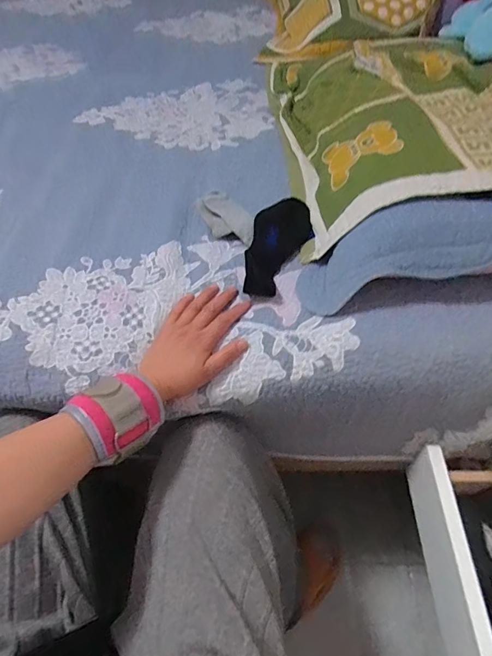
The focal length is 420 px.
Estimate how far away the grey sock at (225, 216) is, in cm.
62.4
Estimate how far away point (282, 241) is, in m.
0.579
